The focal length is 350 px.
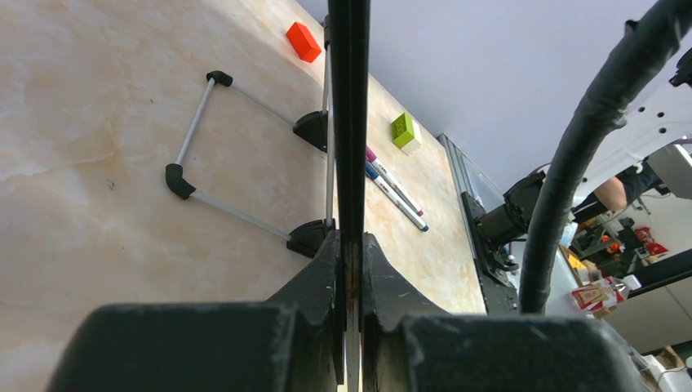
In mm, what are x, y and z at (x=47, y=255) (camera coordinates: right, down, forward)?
(-143, 28, 164)

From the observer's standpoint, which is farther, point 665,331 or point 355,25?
point 665,331

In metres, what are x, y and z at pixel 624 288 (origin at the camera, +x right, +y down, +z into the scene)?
(0.627, 0.213, 0.800)

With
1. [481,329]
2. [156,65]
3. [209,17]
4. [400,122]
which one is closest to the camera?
[481,329]

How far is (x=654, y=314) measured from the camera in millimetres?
2449

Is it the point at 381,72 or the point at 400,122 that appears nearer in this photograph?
the point at 400,122

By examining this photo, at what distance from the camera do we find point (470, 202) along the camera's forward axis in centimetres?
68.3

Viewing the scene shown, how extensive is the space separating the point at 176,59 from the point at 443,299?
0.374m

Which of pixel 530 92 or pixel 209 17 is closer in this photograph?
pixel 209 17

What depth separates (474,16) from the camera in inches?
27.69

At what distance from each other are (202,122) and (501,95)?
2.345 feet

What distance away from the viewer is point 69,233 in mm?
175

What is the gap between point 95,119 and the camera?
0.719 feet

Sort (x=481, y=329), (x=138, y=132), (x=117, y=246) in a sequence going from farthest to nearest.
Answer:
(x=138, y=132), (x=117, y=246), (x=481, y=329)

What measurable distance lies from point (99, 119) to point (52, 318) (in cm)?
12.6

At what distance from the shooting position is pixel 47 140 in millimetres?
192

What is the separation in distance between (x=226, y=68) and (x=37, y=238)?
243 mm

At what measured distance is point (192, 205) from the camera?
0.776ft

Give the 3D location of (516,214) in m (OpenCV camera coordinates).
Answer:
(0.270, 0.030, 0.575)

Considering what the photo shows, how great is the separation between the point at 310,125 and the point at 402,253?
178mm

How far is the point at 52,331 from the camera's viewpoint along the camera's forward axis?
0.494 ft

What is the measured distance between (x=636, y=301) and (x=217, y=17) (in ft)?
10.638

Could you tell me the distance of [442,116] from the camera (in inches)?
33.09
